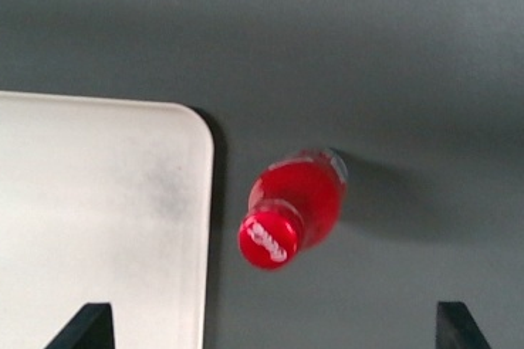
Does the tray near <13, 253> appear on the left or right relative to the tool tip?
left
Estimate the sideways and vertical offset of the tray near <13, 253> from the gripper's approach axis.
231 millimeters to the left and 89 millimeters down
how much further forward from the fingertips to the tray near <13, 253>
282 millimeters
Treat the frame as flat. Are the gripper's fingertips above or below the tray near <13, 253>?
below
